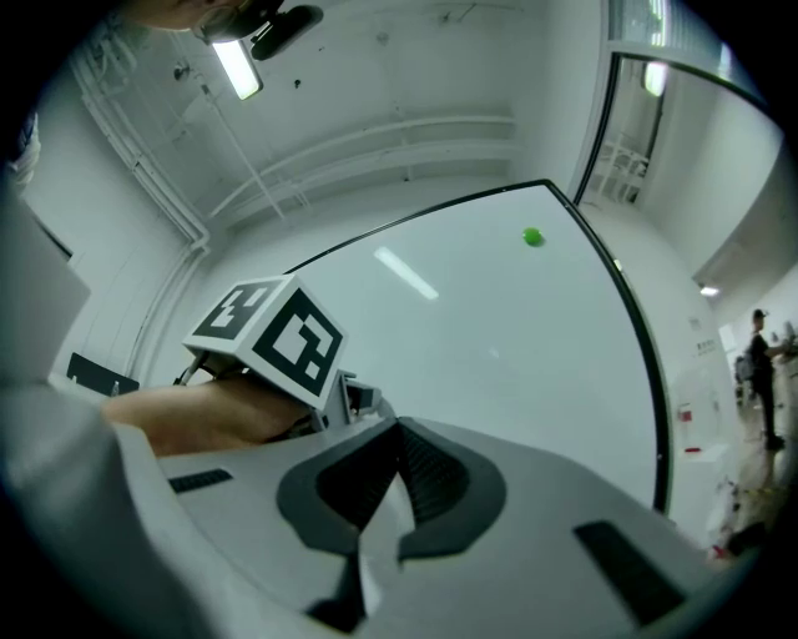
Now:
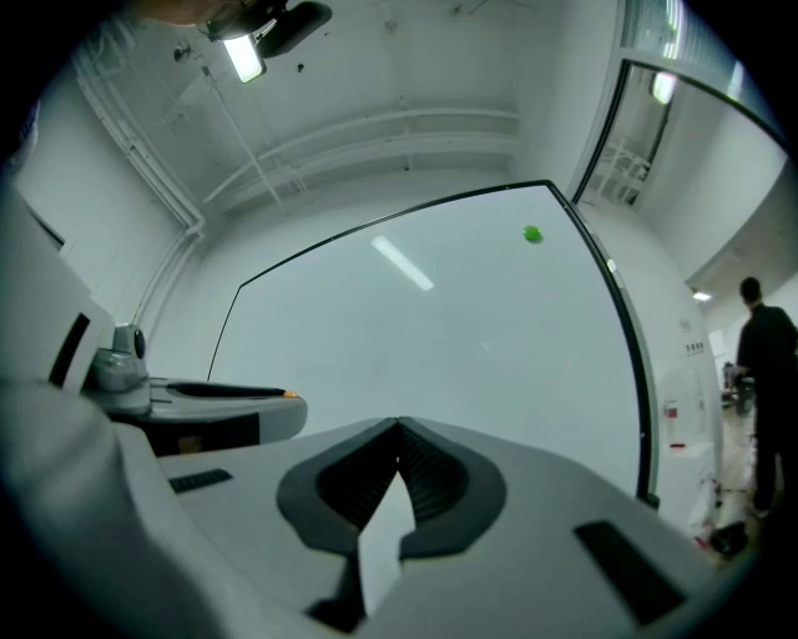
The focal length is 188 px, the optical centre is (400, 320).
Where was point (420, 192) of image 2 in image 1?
[421, 201]
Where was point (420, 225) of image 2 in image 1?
[420, 232]
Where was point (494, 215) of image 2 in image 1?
[494, 218]
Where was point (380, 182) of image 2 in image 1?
[381, 193]
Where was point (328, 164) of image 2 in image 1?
[329, 177]
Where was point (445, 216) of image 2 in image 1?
[445, 222]
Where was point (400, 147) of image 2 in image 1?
[399, 158]
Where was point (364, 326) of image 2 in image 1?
[366, 337]
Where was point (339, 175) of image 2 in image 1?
[341, 188]
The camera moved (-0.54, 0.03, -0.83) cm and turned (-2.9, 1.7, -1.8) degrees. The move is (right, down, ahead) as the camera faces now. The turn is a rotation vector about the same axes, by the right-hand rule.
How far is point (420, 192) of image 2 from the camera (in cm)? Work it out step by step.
Same point in image 1: (421, 201)
Lens distortion: too large to triangulate
Estimated depth: about 153.4 cm
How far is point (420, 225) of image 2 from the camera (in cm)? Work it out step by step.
Same point in image 1: (420, 232)
Lens distortion: small
With the camera's turn undone = (420, 232) rotated by (2.9, -1.7, 1.8) degrees = (418, 221)
Shift in y = 221 - 225 = -4 px, too small to triangulate
Estimated depth: about 37.2 cm
